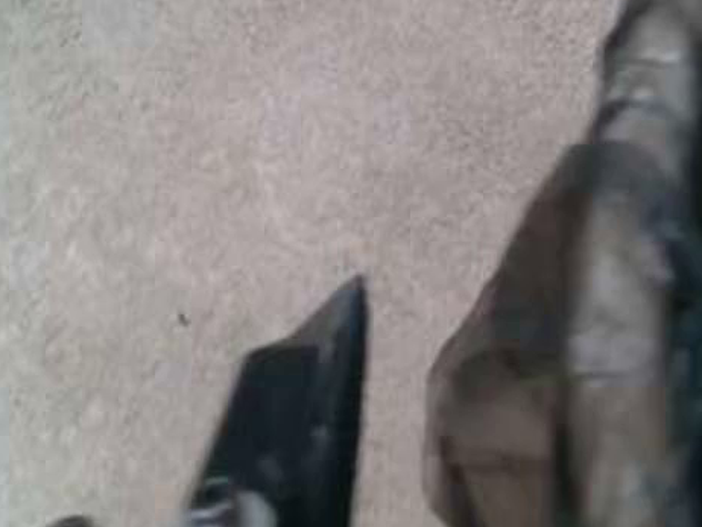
Quick sanity check: pixel (x=161, y=345) more than 0.21 m out from the camera?
(A) Yes
(B) No
A
Quick sanity check: pixel (x=119, y=102) more than 0.88 m out from the camera?
(A) No
(B) Yes
A
Quick sanity check: pixel (x=125, y=67) more than 0.9 m out from the camera?
(A) No
(B) Yes
A
